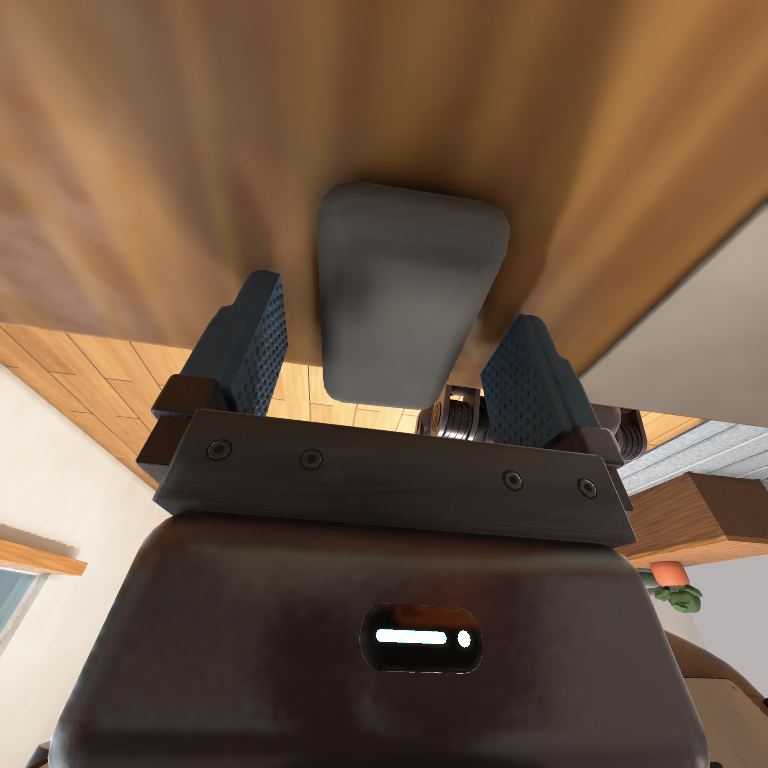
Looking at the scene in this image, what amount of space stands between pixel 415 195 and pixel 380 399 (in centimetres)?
8.7

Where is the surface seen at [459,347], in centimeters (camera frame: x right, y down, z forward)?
(3.0, -1.5, 12.4)

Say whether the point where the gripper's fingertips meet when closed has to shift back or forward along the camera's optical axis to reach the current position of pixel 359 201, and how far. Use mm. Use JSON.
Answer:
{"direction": "back", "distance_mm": 45}

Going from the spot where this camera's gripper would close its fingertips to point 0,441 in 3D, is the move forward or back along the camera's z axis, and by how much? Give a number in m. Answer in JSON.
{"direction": "forward", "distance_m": 1.312}

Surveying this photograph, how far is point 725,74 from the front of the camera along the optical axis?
0.075 meters

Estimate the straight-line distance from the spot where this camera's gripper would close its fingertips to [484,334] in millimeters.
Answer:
44

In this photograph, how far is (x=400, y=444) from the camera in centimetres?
6.8

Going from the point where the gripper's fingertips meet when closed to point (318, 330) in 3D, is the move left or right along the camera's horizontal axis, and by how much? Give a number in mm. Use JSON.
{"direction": "left", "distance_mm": 35}

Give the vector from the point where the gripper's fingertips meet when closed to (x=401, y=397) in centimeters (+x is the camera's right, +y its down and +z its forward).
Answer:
(0.4, 2.9, 1.7)

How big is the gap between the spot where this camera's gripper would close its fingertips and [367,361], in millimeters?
17

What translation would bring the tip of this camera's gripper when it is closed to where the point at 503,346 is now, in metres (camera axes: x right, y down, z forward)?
(0.045, 0.007, 0.000)

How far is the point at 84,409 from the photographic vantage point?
169.4 cm

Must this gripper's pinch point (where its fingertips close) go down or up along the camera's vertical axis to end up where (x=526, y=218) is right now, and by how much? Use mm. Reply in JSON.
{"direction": "up", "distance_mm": 33}

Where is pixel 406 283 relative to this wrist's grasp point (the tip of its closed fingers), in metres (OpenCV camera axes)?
(0.002, -0.010, -0.031)

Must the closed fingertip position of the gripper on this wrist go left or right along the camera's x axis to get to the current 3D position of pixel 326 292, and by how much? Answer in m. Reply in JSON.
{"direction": "left", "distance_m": 0.024}

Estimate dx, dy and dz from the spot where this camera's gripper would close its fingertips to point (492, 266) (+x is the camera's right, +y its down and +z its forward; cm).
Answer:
(2.8, -1.4, -3.5)

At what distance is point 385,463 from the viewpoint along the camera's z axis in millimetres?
65

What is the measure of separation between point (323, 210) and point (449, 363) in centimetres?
7.3

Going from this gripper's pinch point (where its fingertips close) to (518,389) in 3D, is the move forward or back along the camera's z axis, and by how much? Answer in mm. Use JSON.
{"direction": "back", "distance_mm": 17}

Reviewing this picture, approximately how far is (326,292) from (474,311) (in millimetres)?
52
